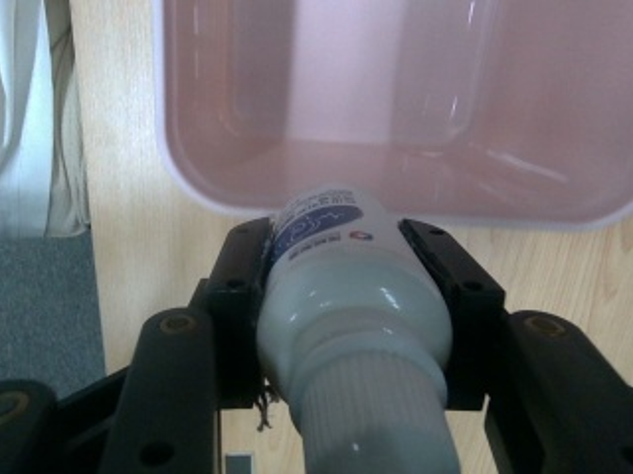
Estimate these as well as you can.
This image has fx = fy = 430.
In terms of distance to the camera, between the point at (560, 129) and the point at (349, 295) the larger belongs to the point at (560, 129).
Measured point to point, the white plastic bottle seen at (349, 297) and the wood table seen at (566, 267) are 28.3 centimeters apart.
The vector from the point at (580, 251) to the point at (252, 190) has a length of 25.3 centimeters.
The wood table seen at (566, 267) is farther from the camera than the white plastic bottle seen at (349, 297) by 23.0 centimeters.
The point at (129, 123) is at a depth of 23.8 centimeters.
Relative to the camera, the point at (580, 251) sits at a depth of 29.6 centimeters.
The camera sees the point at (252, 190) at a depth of 13.9 centimeters.
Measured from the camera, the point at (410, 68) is 24.1 centimeters away.
